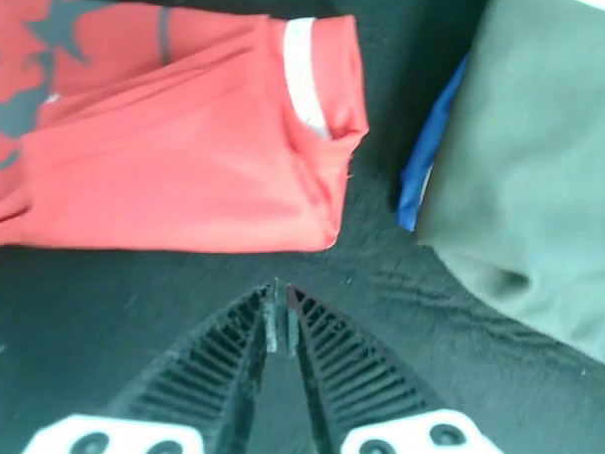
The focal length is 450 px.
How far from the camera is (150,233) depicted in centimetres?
20.9

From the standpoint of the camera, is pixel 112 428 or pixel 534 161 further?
pixel 534 161

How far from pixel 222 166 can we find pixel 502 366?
0.628 ft

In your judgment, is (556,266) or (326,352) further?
(556,266)

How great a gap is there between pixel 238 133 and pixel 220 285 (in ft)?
0.287

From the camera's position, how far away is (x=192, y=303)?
0.245 meters

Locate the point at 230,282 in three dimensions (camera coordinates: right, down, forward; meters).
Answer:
(-0.039, 0.030, 0.245)

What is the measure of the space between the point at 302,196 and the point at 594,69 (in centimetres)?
13.1

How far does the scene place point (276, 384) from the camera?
25.4 cm

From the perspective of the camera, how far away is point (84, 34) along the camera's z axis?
21.4cm

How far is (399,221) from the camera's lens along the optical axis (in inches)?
9.29

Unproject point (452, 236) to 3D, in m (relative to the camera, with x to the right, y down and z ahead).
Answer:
(0.064, 0.004, 0.190)

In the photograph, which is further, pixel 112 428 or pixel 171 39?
pixel 171 39

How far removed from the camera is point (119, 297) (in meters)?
0.244

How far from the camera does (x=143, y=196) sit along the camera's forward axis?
20.5 centimetres

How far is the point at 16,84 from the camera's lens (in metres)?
0.217

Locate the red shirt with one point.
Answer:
[188,159]

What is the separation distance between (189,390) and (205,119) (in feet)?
0.447
